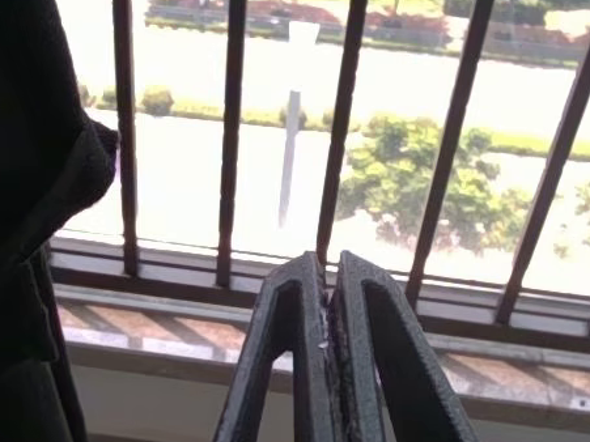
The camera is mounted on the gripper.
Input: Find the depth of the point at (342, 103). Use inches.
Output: 41.5 inches.
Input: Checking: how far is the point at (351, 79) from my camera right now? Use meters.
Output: 1.038 meters.
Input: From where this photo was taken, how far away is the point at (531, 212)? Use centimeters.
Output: 110.0 centimeters.
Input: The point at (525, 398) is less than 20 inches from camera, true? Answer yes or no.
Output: No.
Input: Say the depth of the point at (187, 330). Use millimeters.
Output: 1236 millimeters.
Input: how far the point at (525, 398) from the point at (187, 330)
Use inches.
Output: 19.1 inches.
